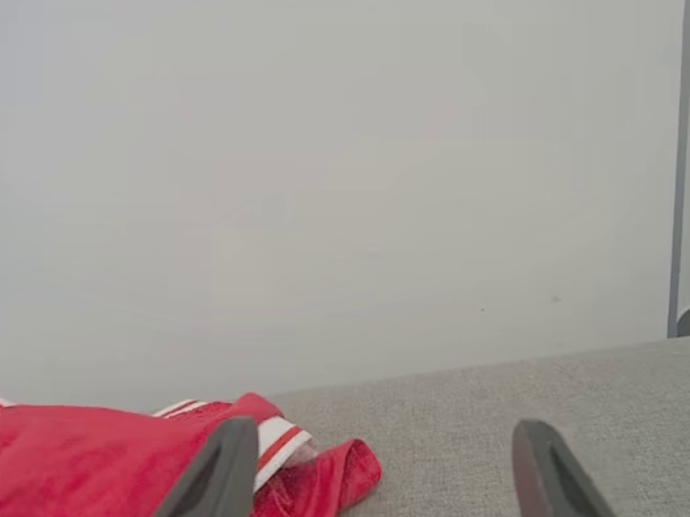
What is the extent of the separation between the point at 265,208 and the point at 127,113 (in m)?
0.129

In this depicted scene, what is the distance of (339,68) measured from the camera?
53.6 cm

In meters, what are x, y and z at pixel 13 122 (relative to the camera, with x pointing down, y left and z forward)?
(-0.108, 0.267, 0.560)

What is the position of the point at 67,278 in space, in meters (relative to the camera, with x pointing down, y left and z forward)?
(0.019, 0.247, 0.593)

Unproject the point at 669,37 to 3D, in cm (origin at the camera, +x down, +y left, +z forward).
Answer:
(-17.0, -25.1, 51.9)

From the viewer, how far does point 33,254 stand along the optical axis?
0.590 m

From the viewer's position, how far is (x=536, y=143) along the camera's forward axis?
1.779 ft

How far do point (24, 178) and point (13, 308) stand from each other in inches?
4.74

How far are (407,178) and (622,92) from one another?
18.2cm

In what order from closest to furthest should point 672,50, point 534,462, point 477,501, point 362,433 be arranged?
point 534,462
point 477,501
point 362,433
point 672,50

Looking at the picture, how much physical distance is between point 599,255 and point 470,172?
136mm

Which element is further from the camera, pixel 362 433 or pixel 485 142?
pixel 485 142

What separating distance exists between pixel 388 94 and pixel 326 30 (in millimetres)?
65

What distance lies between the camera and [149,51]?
0.540m

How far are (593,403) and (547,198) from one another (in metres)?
0.267

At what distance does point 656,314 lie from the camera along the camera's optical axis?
575 millimetres

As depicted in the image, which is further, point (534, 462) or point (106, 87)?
point (106, 87)

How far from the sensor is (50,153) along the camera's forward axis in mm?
565

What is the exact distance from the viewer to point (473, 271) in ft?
1.876

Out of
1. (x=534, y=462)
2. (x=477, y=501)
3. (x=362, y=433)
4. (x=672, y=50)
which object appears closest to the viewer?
(x=534, y=462)

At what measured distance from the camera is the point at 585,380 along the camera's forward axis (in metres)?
0.347

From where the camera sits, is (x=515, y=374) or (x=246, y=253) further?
(x=246, y=253)

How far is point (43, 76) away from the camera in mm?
549
